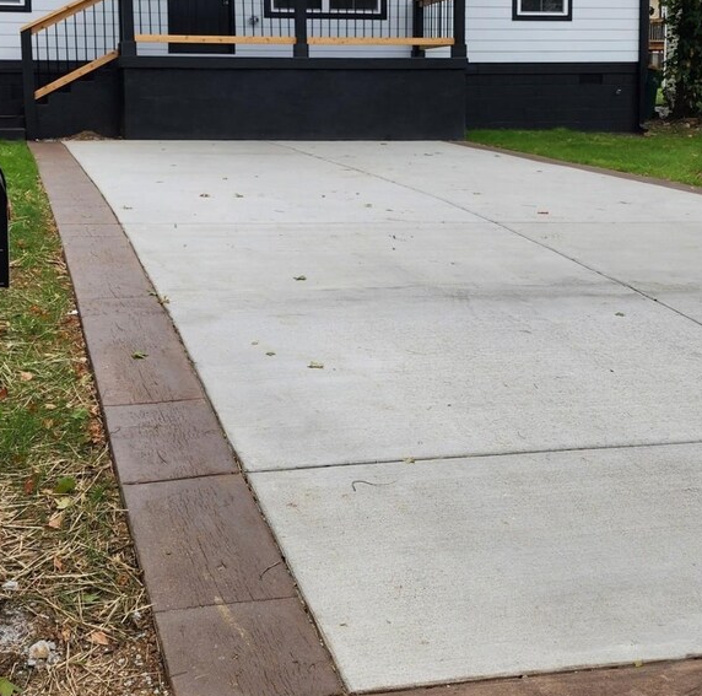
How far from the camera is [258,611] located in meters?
3.08

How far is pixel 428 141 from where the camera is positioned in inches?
695

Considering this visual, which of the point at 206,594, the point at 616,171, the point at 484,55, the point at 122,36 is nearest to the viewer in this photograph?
the point at 206,594

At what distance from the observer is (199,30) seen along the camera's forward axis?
61.1 feet

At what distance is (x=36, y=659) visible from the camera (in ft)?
9.50

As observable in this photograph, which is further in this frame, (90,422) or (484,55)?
(484,55)

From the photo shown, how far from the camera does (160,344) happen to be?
546 centimetres

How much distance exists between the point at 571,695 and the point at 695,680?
31cm

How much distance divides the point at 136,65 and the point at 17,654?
48.4 ft

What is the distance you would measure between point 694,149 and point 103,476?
47.2 feet

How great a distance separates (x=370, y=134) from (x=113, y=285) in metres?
11.8

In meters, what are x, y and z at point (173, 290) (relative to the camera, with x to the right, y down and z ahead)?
(-0.98, -0.32, 6.55)

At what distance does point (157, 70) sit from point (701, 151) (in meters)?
7.67

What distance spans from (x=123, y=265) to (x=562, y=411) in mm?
3284

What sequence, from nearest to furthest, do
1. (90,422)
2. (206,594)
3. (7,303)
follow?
(206,594), (90,422), (7,303)

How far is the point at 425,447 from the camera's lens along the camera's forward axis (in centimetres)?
432

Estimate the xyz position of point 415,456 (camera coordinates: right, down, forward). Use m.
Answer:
(0.23, 0.38, 4.23)

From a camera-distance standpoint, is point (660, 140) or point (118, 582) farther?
point (660, 140)

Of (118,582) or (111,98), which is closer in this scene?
(118,582)

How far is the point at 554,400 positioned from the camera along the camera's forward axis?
488 cm

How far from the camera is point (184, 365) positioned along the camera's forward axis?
17.1 ft

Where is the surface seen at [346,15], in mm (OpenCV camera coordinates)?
(-69, -5369, 19214)

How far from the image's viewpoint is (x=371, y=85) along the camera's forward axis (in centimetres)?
1785
